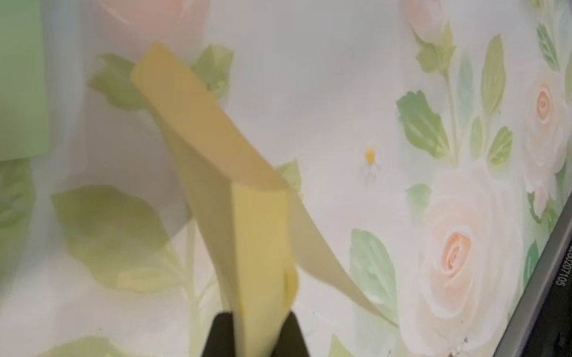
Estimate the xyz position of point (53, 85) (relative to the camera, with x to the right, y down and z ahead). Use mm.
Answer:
(-70, -26, 122)

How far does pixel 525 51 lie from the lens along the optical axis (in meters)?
0.319

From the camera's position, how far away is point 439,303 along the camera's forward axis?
0.876 feet

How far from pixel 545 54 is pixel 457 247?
7.02 inches

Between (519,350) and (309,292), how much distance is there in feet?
0.679

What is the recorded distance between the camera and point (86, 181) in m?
0.133

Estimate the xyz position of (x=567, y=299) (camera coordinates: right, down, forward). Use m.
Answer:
(0.211, 0.081, 0.360)

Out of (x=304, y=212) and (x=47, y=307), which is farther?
(x=304, y=212)

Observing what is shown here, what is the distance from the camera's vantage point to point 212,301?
16.8 cm

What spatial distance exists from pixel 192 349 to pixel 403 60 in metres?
0.164

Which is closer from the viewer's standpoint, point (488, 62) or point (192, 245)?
point (192, 245)

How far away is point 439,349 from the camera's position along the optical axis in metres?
0.270

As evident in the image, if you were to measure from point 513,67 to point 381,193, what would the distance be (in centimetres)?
16.3

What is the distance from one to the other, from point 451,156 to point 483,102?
0.160 feet

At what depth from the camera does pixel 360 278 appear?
0.722 ft

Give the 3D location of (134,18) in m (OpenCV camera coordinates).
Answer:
(-0.051, -0.050, 0.135)

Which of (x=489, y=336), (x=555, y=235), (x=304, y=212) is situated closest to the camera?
(x=304, y=212)

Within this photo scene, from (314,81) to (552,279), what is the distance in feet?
0.881

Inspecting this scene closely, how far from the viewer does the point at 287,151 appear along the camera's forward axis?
0.183 metres

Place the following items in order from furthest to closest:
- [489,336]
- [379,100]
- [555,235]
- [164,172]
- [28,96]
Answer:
[555,235]
[489,336]
[379,100]
[164,172]
[28,96]

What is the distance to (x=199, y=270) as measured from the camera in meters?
0.162

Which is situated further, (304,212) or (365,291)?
(365,291)

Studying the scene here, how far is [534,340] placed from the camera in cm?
33.8
